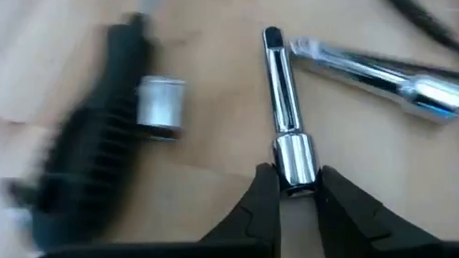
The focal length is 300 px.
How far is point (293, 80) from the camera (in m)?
0.115
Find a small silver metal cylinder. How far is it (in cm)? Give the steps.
Position in the image: (161, 88)
Endpoints: (158, 139), (162, 76)
Apparent span = sqrt((162 - 158)^2 + (139 - 76)^2) = 63 px
True span: about 2.5 cm
Distance from the camera = focal length * true span / apparent span = 300 * 2.5 / 63 = 11.9 cm
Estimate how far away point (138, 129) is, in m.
0.106
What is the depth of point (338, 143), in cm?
11.4
